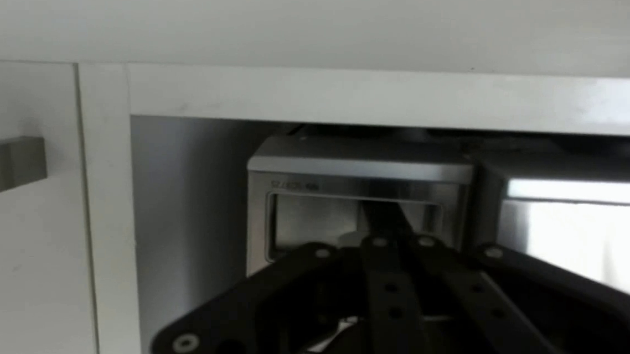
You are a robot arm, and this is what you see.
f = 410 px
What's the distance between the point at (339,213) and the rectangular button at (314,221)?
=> 1.1 centimetres
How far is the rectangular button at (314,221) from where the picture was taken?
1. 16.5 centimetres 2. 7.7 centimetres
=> 1
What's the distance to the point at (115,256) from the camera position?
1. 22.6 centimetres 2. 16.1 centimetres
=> 2
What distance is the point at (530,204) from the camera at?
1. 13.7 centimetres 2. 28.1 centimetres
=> 1
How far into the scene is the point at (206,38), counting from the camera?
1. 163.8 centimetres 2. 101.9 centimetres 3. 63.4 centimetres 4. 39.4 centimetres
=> 4
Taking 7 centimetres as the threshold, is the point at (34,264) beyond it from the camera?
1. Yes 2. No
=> 1
